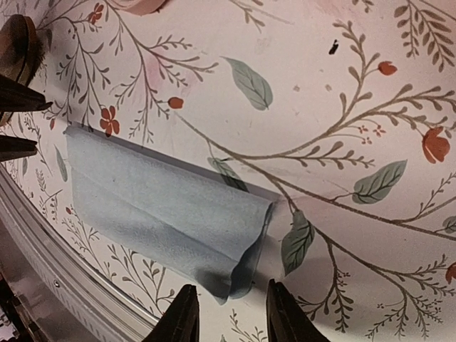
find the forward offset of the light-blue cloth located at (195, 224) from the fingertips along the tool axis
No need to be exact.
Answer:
3cm.
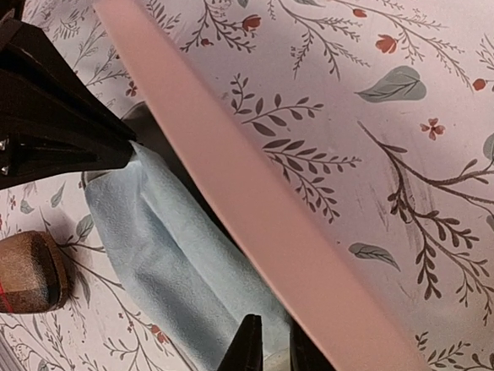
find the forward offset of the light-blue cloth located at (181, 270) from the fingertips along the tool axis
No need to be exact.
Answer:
3cm.
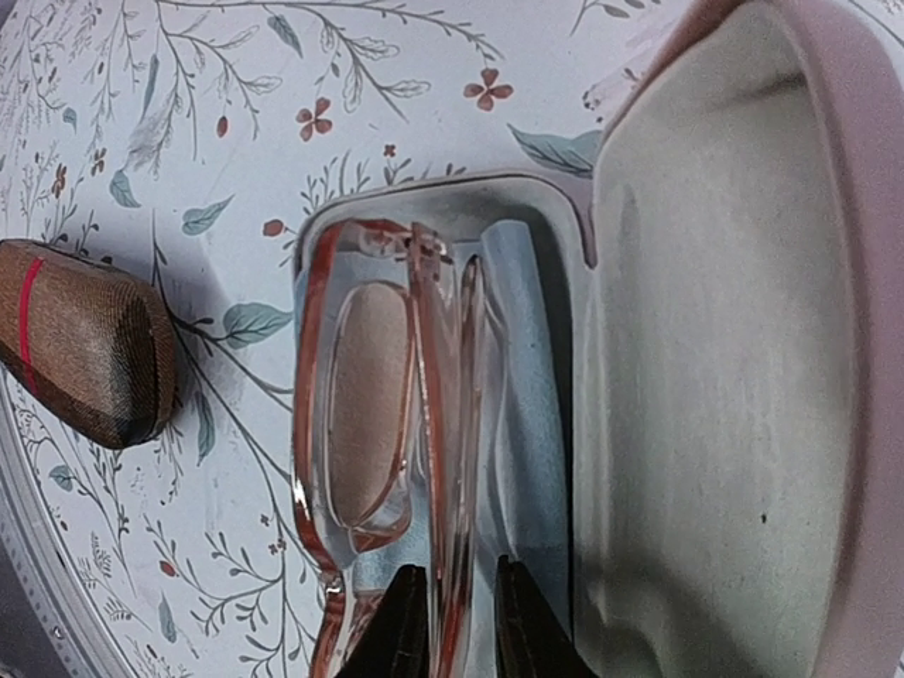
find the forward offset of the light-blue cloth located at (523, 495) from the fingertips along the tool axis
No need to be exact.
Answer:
2cm.
